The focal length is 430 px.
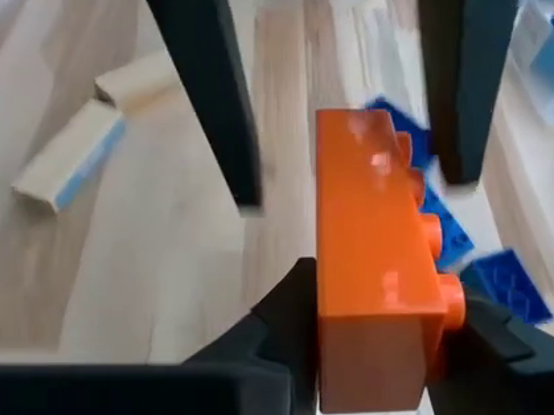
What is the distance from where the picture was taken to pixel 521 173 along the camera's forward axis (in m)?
0.320

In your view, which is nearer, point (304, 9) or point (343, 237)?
point (343, 237)

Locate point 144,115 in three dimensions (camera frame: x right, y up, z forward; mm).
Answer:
(-91, 64, 313)

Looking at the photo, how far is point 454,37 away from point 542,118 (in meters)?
0.350

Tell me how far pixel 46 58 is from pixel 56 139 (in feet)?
0.319

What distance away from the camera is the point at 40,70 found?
326mm

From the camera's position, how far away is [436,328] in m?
0.066

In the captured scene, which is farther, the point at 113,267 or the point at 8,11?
the point at 8,11

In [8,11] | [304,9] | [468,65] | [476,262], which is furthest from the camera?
[304,9]

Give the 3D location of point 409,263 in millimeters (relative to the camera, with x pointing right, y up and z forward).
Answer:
(23, -10, 72)

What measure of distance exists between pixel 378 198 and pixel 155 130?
249mm

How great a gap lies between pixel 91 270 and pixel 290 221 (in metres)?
0.116

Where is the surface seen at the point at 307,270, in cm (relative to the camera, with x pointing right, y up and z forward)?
(0.7, -1.4, 9.9)

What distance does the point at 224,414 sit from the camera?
42mm

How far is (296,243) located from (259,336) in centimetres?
20.1

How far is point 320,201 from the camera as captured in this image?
8.6 cm

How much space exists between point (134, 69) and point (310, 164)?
14.1 cm

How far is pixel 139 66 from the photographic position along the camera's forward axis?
1.039ft

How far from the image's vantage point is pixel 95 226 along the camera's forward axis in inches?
10.31

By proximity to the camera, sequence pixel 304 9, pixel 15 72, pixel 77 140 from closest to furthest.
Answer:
pixel 77 140 → pixel 15 72 → pixel 304 9

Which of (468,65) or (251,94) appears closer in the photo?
(468,65)

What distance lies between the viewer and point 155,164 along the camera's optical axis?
0.290 metres

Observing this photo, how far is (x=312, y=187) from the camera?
0.960ft
